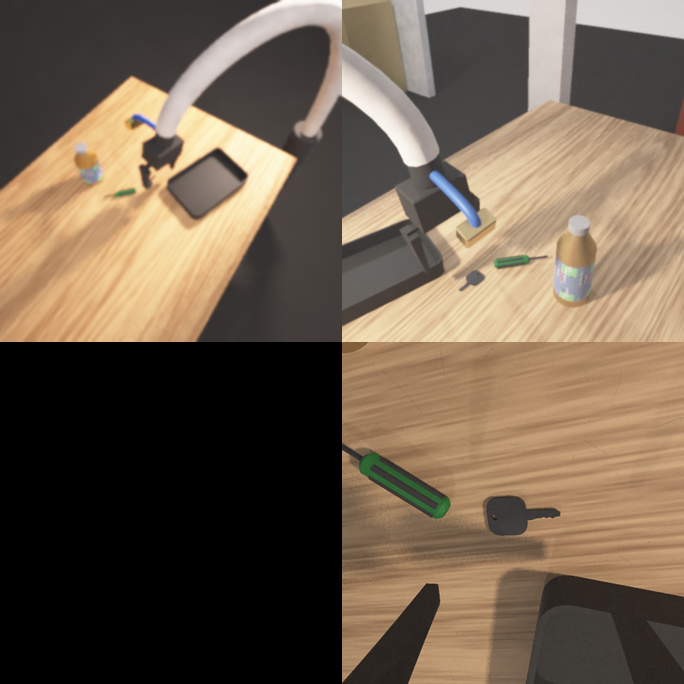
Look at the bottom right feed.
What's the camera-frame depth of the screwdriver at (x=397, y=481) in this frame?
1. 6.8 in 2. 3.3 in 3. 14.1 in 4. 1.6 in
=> 1. 6.8 in
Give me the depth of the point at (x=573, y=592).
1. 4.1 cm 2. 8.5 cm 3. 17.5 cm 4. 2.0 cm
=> 3. 17.5 cm
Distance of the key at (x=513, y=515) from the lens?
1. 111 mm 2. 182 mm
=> 2. 182 mm
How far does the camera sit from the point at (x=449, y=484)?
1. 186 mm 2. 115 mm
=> 1. 186 mm
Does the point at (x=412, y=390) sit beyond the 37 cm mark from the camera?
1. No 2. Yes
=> 1. No
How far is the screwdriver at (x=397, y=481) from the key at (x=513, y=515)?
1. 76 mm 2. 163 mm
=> 1. 76 mm
